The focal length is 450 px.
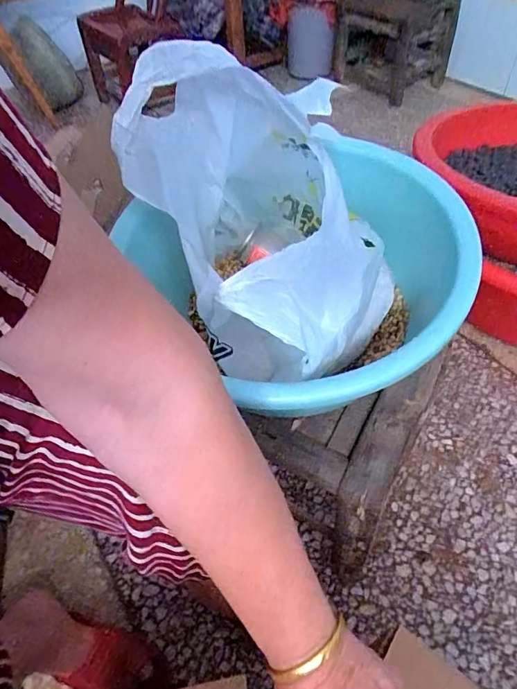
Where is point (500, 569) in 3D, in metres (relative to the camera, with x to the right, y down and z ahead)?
(0.354, 0.329, 0.656)

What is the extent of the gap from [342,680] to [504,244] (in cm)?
69.9

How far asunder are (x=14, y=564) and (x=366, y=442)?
1.957 feet

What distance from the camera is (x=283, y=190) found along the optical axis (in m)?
0.577

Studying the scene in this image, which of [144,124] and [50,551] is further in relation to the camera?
[50,551]

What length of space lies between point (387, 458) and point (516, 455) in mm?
436

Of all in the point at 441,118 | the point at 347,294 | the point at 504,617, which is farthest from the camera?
the point at 441,118

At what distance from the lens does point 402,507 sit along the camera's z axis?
721mm

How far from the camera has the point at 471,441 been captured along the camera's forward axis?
0.790 m

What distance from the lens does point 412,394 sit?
19.59 inches

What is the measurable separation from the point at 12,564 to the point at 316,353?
624mm

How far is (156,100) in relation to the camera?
44.4cm

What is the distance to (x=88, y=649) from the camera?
565 millimetres

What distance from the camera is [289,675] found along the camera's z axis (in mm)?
310

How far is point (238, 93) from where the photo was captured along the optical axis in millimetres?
459

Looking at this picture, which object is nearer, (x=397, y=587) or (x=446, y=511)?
(x=397, y=587)

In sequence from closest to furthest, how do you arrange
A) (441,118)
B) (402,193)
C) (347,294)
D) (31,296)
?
(31,296) → (347,294) → (402,193) → (441,118)

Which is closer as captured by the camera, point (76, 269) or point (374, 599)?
point (76, 269)

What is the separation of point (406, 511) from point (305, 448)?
1.080 feet

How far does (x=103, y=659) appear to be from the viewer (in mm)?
565

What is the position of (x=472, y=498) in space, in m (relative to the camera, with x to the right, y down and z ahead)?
(0.345, 0.248, 0.723)

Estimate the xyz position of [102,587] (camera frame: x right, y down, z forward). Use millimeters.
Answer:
(-235, 367, 676)

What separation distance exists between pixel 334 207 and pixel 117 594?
2.078ft
